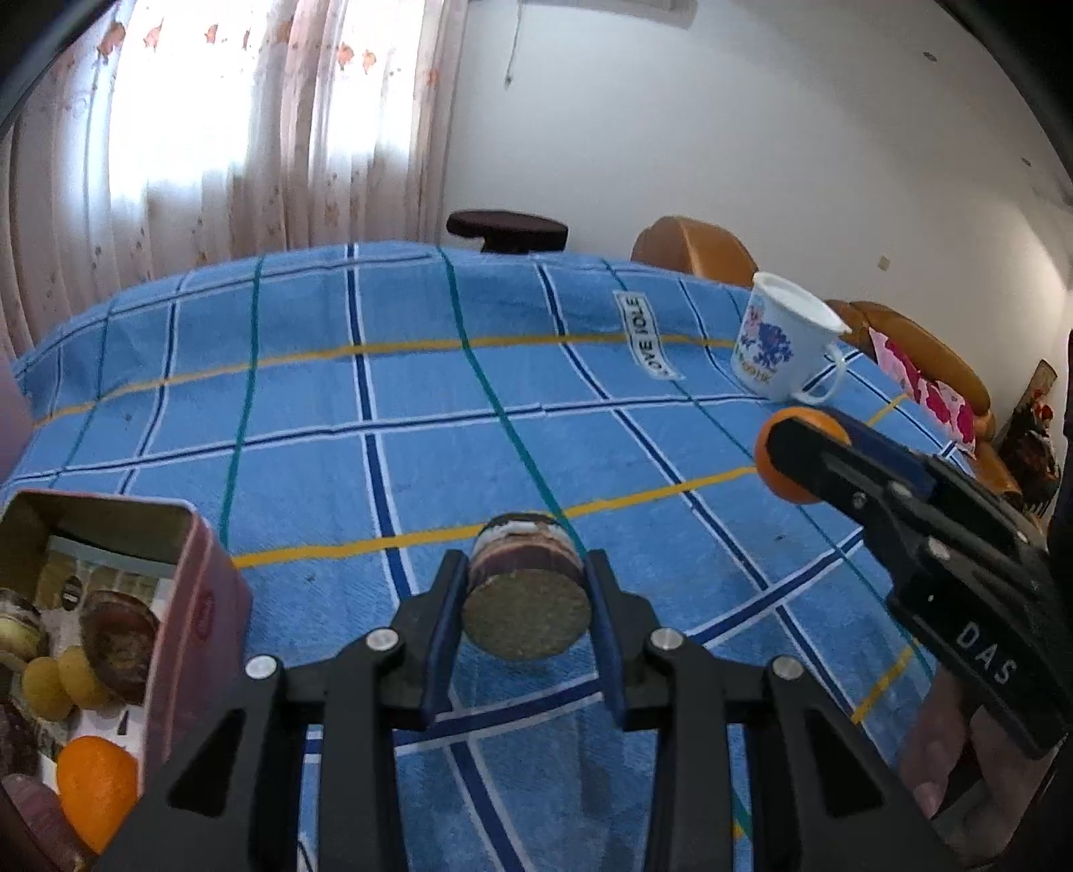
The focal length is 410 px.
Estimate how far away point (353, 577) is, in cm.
14.6
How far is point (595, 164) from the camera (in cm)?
183.5
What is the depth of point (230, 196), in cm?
76.0
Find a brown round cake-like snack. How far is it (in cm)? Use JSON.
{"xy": [527, 607], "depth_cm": 9.7}
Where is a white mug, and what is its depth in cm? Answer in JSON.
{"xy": [788, 328], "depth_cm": 27.8}
